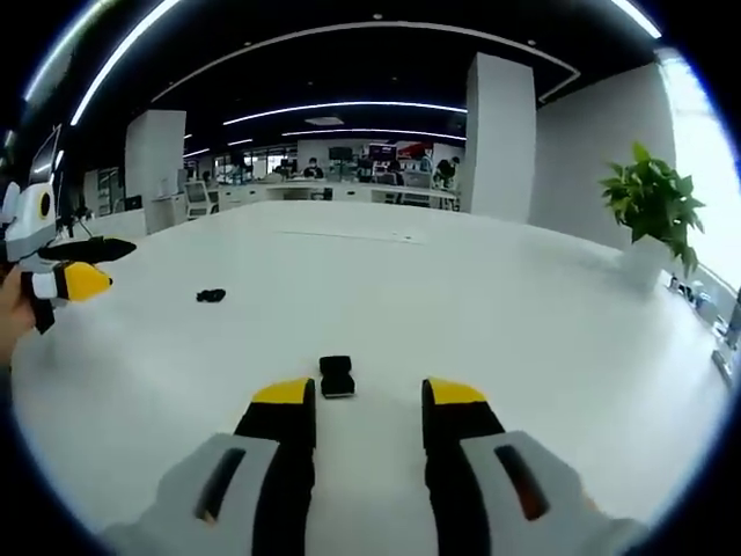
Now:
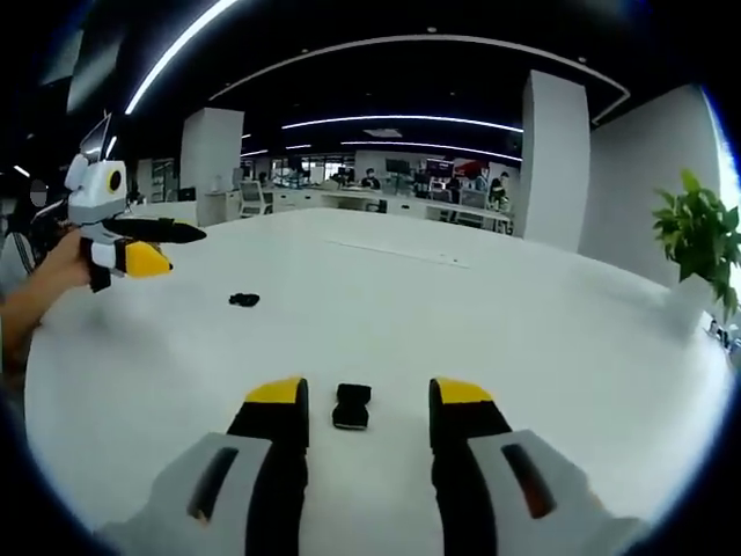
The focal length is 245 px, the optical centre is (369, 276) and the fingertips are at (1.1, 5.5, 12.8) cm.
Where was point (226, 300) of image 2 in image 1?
[193, 298]
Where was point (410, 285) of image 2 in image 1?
[370, 264]
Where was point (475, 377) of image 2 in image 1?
[451, 358]
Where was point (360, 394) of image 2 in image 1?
[341, 364]
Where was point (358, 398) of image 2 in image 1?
[339, 369]
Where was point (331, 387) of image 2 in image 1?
[314, 363]
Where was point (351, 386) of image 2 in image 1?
[331, 358]
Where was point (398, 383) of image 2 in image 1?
[378, 359]
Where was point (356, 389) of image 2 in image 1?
[336, 360]
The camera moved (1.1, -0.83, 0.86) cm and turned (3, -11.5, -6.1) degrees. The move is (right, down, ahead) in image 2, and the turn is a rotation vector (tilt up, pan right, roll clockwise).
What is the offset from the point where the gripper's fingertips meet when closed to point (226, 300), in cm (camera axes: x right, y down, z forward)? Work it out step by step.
In image 1: (193, 298)
Lens distortion: too large to triangulate
Depth by eye ≈ 23.5 cm
Right of the camera ≈ -15.8 cm
Down from the camera ≈ 2.6 cm
Offset = (right, down, depth) − fingertips = (-15.8, 2.6, 23.5) − (1.1, 5.5, 12.8) = (-16.9, -2.9, 10.7) cm
If I closed now, would that point be between the fingertips? no
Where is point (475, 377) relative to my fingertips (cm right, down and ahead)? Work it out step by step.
In image 1: (451, 358)
Lens distortion: too large to triangulate
Depth by eye ≈ 15.9 cm
Right of the camera ≈ 7.9 cm
Down from the camera ≈ 7.5 cm
Offset = (right, down, depth) − fingertips = (7.9, 7.5, 15.9) − (1.1, 5.5, 12.8) = (6.8, 2.0, 3.1) cm
If I closed now, would that point be between the fingertips? no
